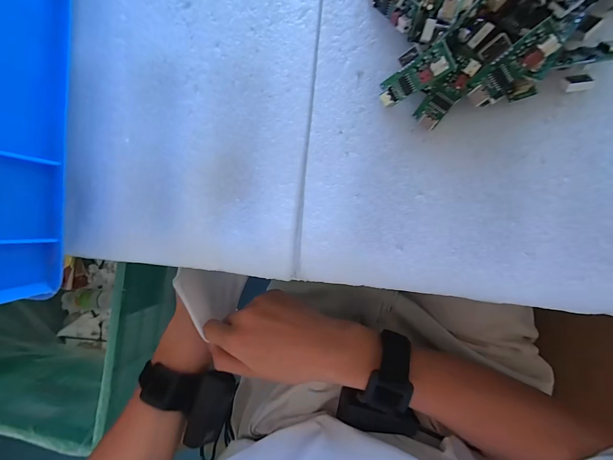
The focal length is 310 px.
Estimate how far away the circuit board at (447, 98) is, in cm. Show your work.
Edges: (478, 60), (418, 123)
Actual size: about 4.5 cm
Apparent size = sqrt((478 - 418)^2 + (123 - 60)^2) = 87 px
Distance = focal length * actual size / apparent size = 310 * 4.5 / 87 = 16.0 cm
